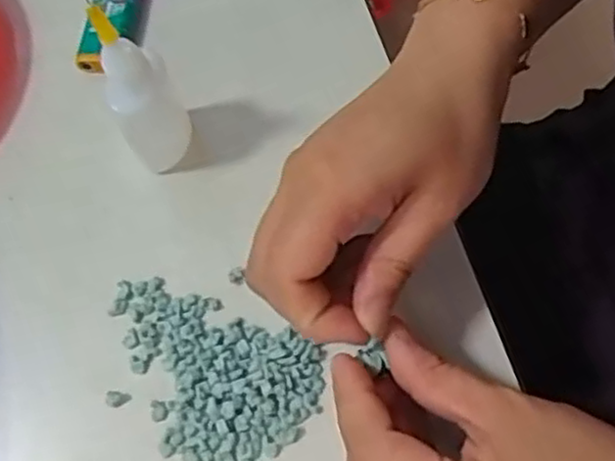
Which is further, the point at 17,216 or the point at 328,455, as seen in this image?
the point at 17,216

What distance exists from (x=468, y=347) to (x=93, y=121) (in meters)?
0.192

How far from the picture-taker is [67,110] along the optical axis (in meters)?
0.331

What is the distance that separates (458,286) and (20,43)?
0.239m

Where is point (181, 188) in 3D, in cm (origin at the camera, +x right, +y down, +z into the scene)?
(-5.5, -1.9, 31.5)

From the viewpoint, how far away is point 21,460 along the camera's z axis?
0.908 feet

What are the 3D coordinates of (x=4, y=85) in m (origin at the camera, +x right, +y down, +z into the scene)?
(-0.139, -0.067, 0.332)

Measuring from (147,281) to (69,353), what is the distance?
0.131 feet

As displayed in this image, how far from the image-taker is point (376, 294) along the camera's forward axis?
238mm

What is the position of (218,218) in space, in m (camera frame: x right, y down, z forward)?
(-0.038, -0.006, 0.308)

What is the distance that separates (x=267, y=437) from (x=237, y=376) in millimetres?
24

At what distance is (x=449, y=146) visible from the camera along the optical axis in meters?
0.229

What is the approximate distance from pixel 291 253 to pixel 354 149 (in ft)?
0.128

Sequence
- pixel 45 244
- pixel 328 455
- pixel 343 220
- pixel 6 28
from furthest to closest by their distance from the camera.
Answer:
pixel 6 28, pixel 45 244, pixel 328 455, pixel 343 220

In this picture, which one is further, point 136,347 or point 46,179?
point 46,179

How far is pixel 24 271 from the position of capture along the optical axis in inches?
12.17

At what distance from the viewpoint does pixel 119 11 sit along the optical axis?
1.122ft

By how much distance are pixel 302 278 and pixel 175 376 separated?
0.080 m

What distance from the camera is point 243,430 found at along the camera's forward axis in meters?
0.267

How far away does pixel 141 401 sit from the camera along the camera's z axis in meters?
0.277

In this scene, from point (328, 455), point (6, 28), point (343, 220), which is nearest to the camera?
point (343, 220)

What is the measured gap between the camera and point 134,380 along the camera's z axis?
0.281 meters

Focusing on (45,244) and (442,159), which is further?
(45,244)
